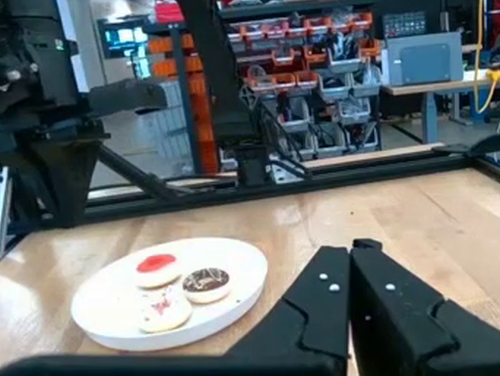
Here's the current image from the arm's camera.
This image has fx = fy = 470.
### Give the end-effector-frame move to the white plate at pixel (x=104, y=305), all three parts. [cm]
20.1 cm to the left, then 22.4 cm down, then 28.9 cm forward

